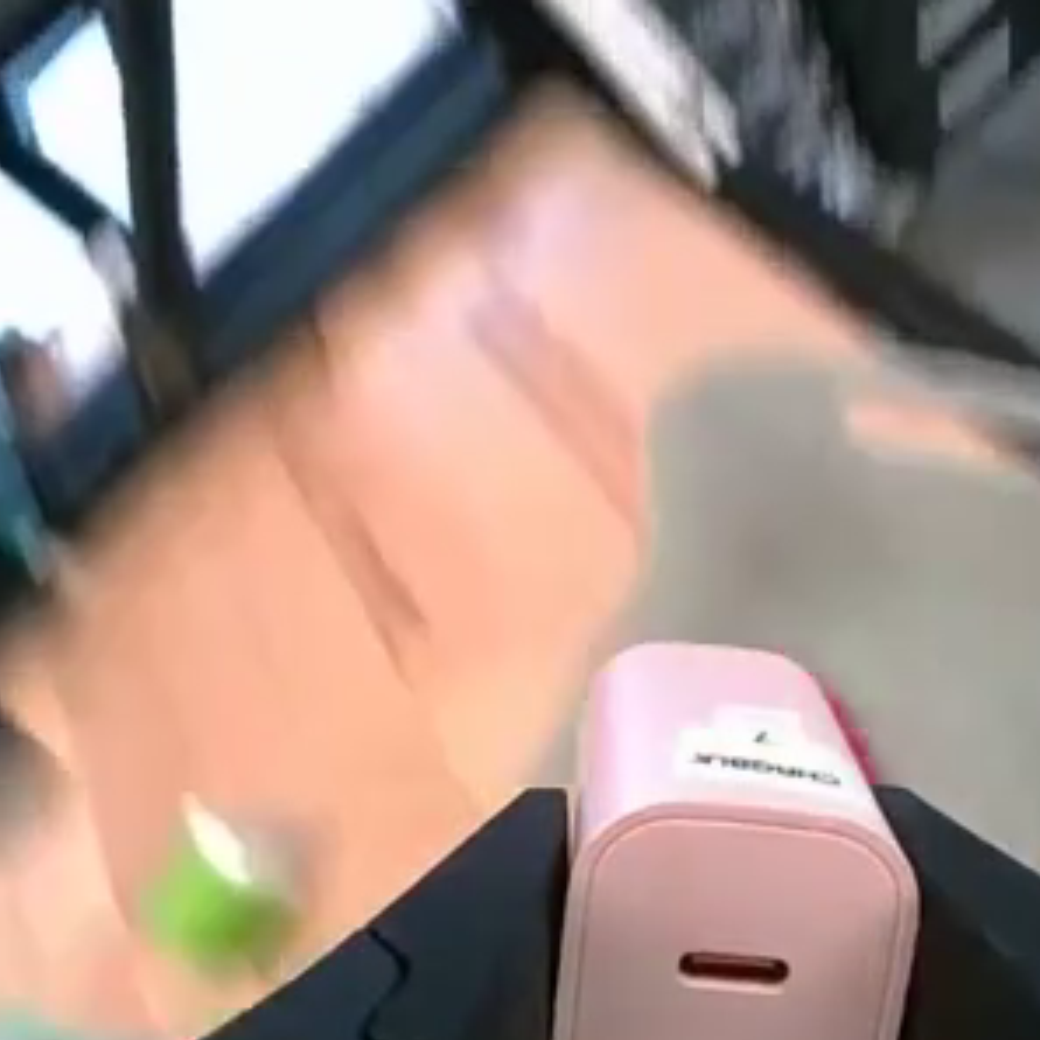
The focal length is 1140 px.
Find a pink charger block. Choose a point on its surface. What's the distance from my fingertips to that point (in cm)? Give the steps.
Where the fingertips would meet: pixel (703, 840), depth ≈ 11.0 cm
Pink charger block: pixel (740, 898), depth ≈ 8.5 cm
Ahead = object depth − fingertip depth = 8.5 − 11.0 = -2.5 cm
Right of the fingertips ≈ 0.1 cm
Down from the fingertips ≈ 0.0 cm
Distance = √(ahead² + right² + down²) = √((-2.5)² + 0.1² + 0.0²) = 2.5 cm
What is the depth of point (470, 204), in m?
0.484
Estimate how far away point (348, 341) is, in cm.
48.7
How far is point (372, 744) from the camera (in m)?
0.390
